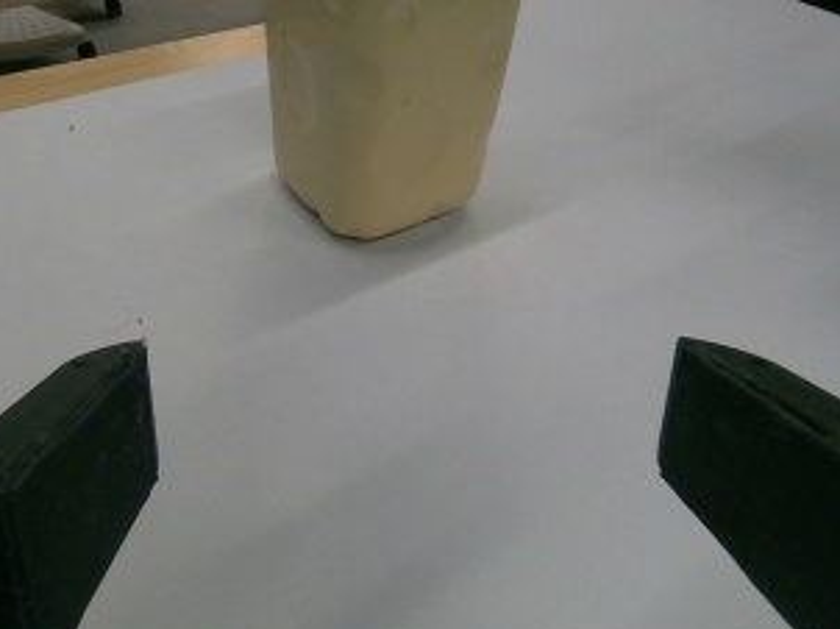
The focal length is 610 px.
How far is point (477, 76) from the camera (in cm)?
23.4
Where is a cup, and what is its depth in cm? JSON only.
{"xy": [388, 107], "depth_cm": 22.1}
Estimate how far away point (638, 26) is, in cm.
46.3
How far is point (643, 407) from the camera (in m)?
0.219
